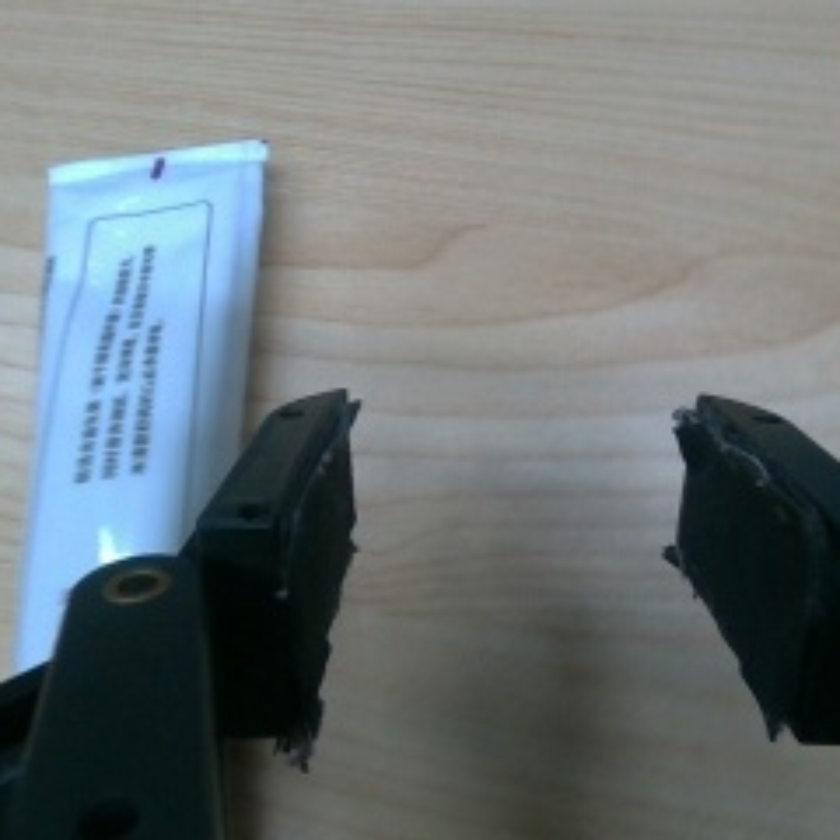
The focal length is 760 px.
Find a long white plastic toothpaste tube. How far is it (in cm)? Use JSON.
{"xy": [152, 215], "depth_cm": 14.9}
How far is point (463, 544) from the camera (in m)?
0.14
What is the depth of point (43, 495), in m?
0.12
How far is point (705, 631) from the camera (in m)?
0.13
